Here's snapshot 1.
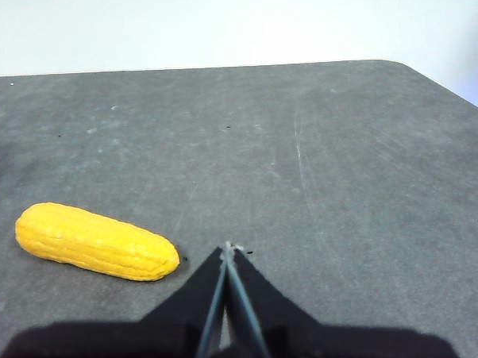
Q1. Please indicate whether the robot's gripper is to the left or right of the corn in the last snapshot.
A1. right

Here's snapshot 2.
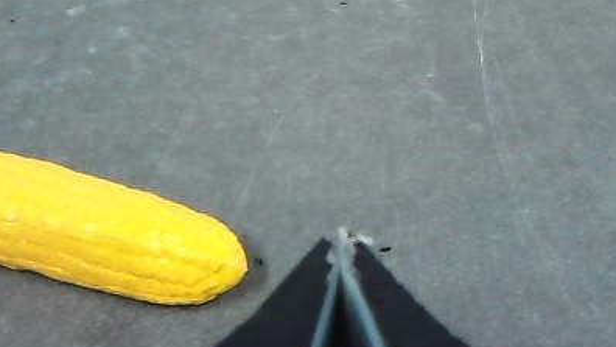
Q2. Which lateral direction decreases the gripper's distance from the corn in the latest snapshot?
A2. left

